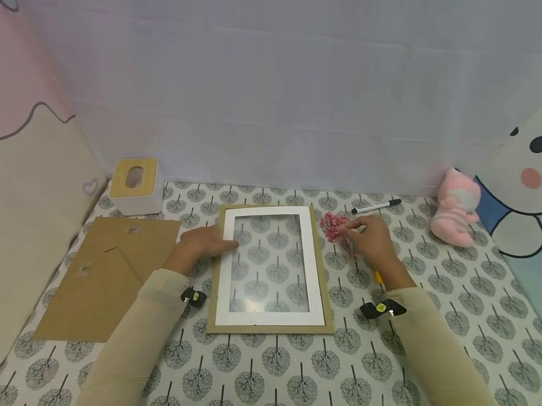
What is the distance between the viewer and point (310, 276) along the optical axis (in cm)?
57.4

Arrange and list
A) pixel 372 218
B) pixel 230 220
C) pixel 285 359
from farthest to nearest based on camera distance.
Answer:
1. pixel 230 220
2. pixel 372 218
3. pixel 285 359

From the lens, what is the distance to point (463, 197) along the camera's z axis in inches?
25.54

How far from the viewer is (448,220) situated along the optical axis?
618 mm

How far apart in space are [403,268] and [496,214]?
0.356 meters

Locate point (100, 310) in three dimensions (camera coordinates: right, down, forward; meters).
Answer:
(-0.330, 0.230, 0.504)

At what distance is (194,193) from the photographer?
71.0cm

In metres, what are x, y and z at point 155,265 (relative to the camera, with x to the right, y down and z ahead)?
(-0.249, 0.150, 0.571)

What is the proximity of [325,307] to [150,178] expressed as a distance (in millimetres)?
498

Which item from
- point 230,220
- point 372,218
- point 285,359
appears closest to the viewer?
point 285,359

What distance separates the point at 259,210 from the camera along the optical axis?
0.675 meters

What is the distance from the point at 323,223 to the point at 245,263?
0.222 m

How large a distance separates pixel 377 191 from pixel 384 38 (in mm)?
402

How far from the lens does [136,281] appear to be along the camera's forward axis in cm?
54.6

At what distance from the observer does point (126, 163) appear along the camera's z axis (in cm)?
62.2

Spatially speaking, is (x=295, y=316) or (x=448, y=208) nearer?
(x=295, y=316)

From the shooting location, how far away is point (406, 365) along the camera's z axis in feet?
1.572

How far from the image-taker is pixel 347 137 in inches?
24.26

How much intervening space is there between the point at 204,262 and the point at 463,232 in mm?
586

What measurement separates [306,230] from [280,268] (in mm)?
113

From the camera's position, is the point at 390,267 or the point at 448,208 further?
the point at 448,208

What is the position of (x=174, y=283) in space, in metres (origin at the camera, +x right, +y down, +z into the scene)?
(-0.162, 0.149, 0.441)

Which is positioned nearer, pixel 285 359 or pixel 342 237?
pixel 285 359
